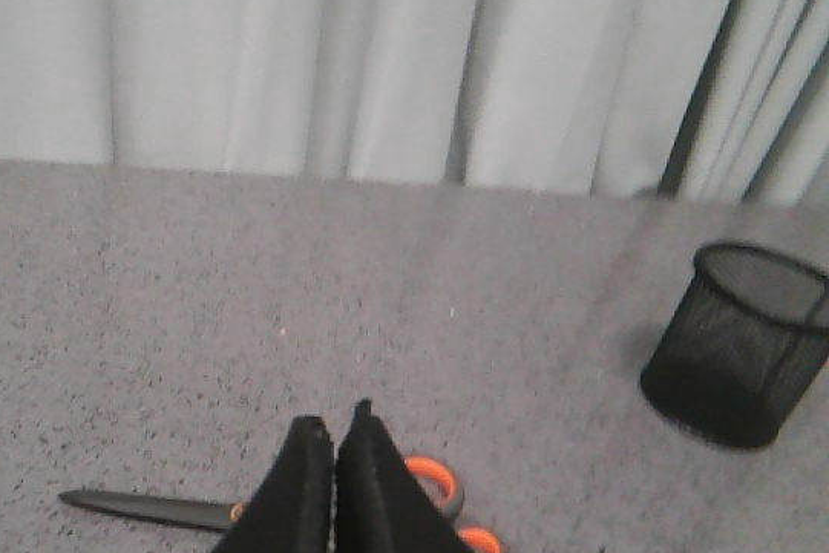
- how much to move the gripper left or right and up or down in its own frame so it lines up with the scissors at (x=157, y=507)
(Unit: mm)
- left: 79 millimeters / down: 152 millimeters
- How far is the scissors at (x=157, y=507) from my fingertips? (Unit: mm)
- 250 millimeters
